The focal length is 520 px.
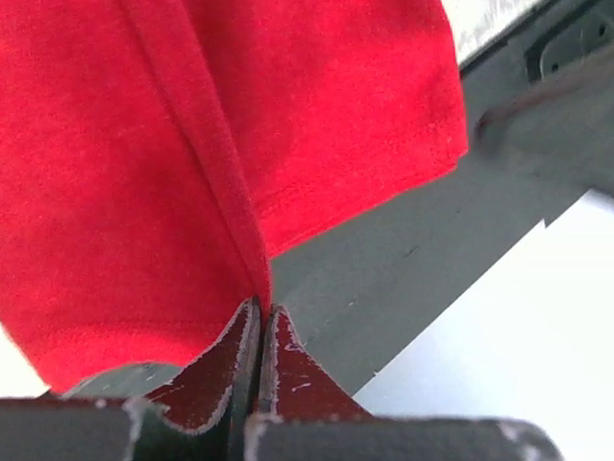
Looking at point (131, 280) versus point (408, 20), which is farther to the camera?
point (408, 20)

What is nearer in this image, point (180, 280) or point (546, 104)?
point (546, 104)

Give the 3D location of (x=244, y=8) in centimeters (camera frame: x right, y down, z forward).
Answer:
(-2.4, -8.4, 19.8)

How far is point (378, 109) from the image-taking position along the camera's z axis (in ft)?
0.790

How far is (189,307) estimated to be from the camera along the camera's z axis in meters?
0.209

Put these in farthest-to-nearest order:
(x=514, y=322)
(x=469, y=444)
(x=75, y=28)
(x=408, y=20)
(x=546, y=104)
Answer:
(x=514, y=322) → (x=408, y=20) → (x=75, y=28) → (x=546, y=104) → (x=469, y=444)

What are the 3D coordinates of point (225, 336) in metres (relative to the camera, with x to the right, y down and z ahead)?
(-0.018, 0.023, 0.111)

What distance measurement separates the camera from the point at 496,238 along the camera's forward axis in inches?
12.37

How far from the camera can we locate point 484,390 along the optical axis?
0.359 metres

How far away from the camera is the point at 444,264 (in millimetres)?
298

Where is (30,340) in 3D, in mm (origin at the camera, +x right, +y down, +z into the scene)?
(-107, 43, 192)

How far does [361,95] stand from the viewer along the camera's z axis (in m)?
0.236

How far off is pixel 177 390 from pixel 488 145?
11.5 cm

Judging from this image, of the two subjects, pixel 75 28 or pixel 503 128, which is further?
pixel 75 28

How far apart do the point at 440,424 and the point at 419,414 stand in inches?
12.68

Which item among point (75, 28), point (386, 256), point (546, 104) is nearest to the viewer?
point (546, 104)

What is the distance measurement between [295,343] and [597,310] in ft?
1.228

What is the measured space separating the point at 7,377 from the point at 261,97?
0.499 ft

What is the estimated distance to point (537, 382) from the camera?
391mm

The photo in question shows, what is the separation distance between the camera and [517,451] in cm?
3.2

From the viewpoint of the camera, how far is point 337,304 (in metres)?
0.267

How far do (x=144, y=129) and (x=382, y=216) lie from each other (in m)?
0.127

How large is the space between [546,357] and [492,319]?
0.085 meters
